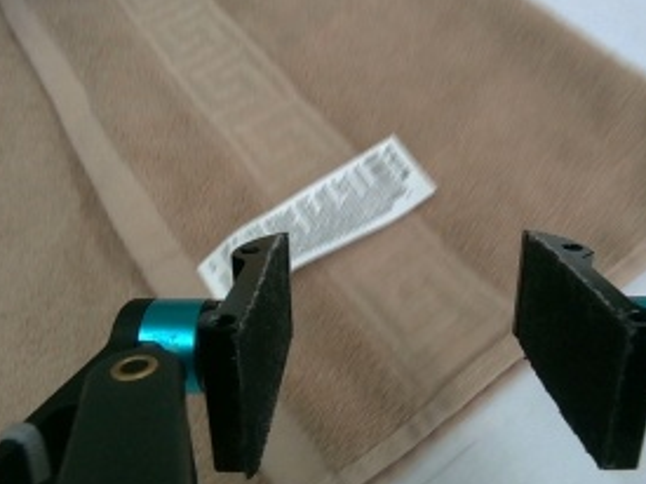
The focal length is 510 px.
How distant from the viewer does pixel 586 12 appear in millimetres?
247

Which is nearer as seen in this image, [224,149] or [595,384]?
[595,384]

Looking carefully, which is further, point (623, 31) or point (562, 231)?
point (623, 31)

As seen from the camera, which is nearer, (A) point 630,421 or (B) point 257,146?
(A) point 630,421

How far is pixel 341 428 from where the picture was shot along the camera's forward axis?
0.166 m

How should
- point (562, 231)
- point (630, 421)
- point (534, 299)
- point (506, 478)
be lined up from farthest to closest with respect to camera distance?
point (562, 231) → point (506, 478) → point (534, 299) → point (630, 421)

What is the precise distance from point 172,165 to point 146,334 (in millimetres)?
167

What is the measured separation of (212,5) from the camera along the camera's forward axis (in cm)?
28.8

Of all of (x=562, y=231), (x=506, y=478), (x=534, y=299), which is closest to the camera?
(x=534, y=299)

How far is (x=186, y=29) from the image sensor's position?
0.920ft

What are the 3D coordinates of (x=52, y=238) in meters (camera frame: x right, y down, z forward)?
(-0.114, -0.001, 0.222)

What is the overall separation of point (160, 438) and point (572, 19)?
0.884ft

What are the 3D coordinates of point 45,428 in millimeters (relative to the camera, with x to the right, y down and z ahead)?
(-36, 24, 68)

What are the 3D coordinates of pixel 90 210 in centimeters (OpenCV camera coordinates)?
(-10.0, -1.4, 22.7)

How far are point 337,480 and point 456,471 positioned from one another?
1.48 inches

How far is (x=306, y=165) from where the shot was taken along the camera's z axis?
0.731ft

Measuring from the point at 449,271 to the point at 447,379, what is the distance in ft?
0.134

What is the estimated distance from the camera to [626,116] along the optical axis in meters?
0.213

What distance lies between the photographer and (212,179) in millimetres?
226

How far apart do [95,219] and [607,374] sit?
20.7cm

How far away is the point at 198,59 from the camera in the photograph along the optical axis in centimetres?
26.7

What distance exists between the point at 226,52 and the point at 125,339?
8.65 inches

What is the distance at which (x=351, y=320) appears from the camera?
0.605 feet
